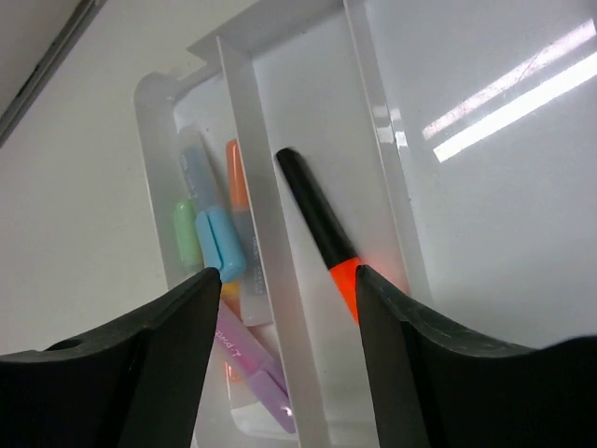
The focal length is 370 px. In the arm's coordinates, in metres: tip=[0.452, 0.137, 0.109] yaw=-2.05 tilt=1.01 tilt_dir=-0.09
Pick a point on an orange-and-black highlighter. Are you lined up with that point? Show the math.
Orange-and-black highlighter: pixel (317, 229)
Going straight down, the gripper lands at: (351, 263)
Error right in the picture ≈ -0.019 m
Error up in the picture ≈ 0.019 m
Picture right, in the arm's axes = (cos(yaw), sin(yaw)) = (cos(-2.05), sin(-2.05)) = (-0.461, -0.887)
Picture up, in the arm's axes = (-sin(yaw), cos(yaw)) = (0.887, -0.461)
Move = error right × picture right + error up × picture up = -0.019 × (-0.461, -0.887) + 0.019 × (0.887, -0.461) = (0.026, 0.008) m
Goal = tip + move = (0.452, 0.137) + (0.026, 0.008) = (0.478, 0.145) m
Length of the move = √(0.026² + 0.008²) = 0.027 m
Lined up (within 0.02 m)? 0.027 ≥ 0.02, so no
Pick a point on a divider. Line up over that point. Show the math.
Divider: pixel (266, 243)
Going straight down, the gripper lands at: (351, 263)
Error right in the picture ≈ -0.047 m
Error up in the picture ≈ 0.012 m
Picture right, in the arm's axes = (cos(yaw), sin(yaw)) = (cos(-2.05), sin(-2.05)) = (-0.461, -0.887)
Picture up, in the arm's axes = (-sin(yaw), cos(yaw)) = (0.887, -0.461)
Move = error right × picture right + error up × picture up = -0.047 × (-0.461, -0.887) + 0.012 × (0.887, -0.461) = (0.032, 0.036) m
Goal = tip + move = (0.452, 0.137) + (0.032, 0.036) = (0.484, 0.173) m
Length of the move = √(0.032² + 0.036²) = 0.048 m
Lined up to begin with (within 0.02 m)? 0.048 ≥ 0.02, so no
